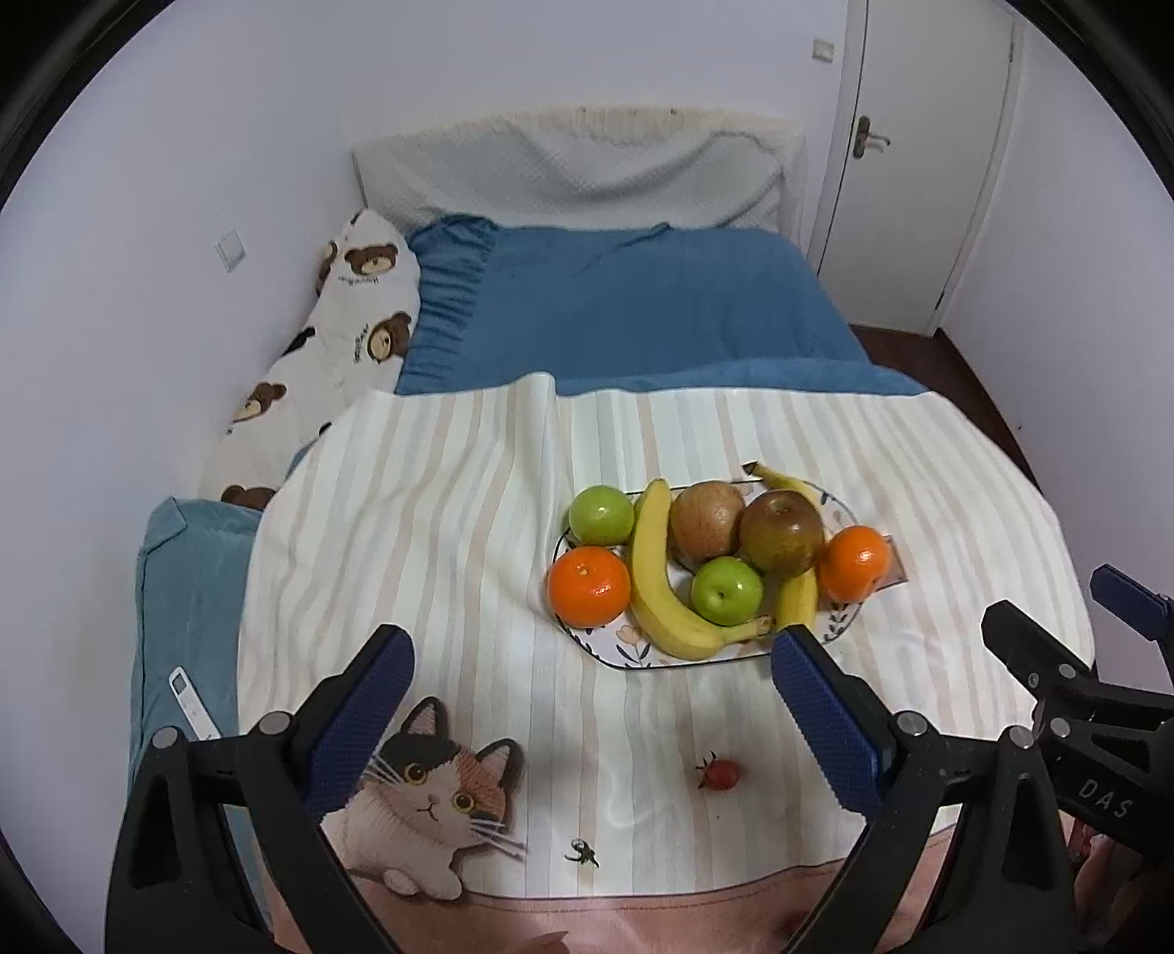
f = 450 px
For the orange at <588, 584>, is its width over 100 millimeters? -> no
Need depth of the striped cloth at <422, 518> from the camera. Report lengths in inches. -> 14.7 inches
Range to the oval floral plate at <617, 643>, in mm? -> 332 millimeters
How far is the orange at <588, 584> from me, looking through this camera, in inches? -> 12.6 inches
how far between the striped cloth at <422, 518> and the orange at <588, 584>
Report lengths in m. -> 0.162 meters
